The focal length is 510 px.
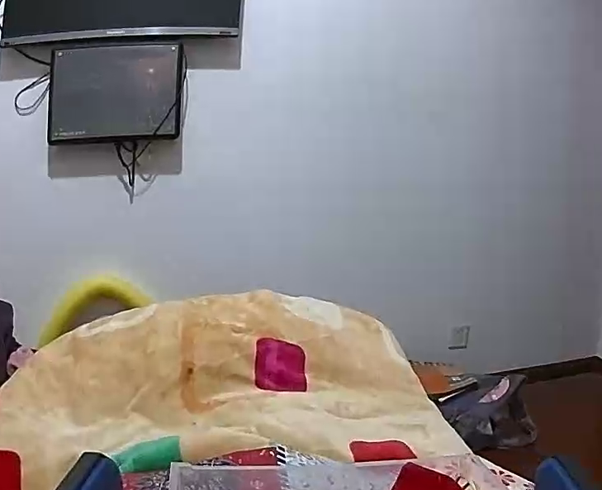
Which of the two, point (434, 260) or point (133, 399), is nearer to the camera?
point (133, 399)

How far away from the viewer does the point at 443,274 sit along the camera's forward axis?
1822 mm

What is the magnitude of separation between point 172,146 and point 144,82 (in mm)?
224

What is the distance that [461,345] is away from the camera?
1.900 metres

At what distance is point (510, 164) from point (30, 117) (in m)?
1.688

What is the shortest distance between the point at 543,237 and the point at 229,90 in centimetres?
135.8

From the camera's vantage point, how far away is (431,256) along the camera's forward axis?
1.796 m

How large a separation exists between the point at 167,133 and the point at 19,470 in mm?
1064

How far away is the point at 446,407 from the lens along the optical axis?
1445 mm

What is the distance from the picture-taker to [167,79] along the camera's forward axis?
1390 millimetres

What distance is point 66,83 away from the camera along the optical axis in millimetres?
1311

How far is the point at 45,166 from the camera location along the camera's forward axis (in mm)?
1401

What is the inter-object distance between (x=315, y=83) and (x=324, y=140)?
193mm

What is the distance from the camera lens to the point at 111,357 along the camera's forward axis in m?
0.742

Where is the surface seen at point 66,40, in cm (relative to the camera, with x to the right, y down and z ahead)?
(-68.8, -61.8, 130.1)

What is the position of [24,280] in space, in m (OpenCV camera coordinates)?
(-0.873, 0.086, 1.430)

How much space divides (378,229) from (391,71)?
0.549 m

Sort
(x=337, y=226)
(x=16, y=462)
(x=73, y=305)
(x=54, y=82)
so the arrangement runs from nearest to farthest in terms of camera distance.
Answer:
(x=16, y=462) < (x=54, y=82) < (x=73, y=305) < (x=337, y=226)

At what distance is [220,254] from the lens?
5.224ft

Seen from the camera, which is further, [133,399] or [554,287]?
[554,287]

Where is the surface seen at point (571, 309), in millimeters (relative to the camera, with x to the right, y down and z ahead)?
(1217, 262, 2042)

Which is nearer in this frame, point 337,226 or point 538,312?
point 337,226

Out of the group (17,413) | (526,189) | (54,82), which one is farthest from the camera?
(526,189)
